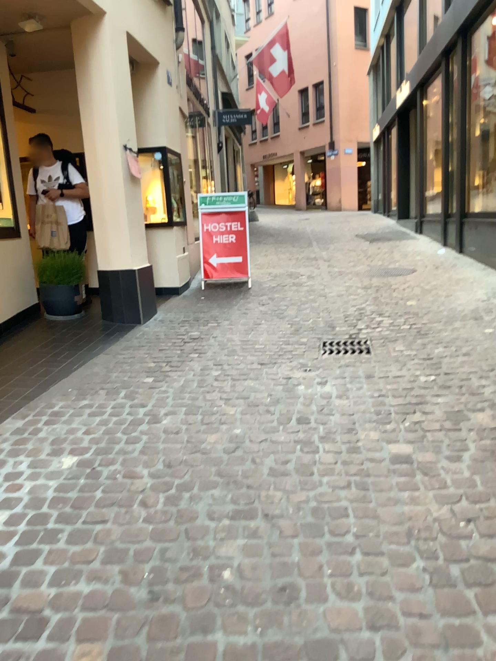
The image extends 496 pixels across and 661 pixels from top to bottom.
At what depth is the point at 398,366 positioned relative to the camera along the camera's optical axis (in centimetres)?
364

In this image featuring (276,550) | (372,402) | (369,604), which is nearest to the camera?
(369,604)

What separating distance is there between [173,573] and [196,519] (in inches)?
12.0

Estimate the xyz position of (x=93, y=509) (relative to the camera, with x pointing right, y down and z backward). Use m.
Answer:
(-0.62, 0.75, -2.20)

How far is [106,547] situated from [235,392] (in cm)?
154

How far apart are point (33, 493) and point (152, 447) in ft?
1.94

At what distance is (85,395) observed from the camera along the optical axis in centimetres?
343

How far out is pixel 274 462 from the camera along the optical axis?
2508 mm

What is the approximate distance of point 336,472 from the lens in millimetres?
2391

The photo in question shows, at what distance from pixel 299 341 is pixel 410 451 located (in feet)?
6.47

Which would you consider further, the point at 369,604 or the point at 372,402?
the point at 372,402

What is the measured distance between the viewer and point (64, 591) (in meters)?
1.75

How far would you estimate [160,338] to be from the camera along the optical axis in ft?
15.2

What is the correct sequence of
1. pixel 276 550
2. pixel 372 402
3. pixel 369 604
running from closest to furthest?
1. pixel 369 604
2. pixel 276 550
3. pixel 372 402

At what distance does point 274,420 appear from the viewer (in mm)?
2951

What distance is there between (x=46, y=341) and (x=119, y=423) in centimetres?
192

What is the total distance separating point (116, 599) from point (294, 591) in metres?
0.56

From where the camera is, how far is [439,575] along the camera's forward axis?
1744mm

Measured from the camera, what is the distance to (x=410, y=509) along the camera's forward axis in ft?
6.90

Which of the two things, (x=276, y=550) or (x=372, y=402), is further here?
(x=372, y=402)

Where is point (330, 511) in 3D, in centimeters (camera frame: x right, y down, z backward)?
(33, 73, -211)

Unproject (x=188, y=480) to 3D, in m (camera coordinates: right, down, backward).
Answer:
(-0.26, 0.69, -2.38)
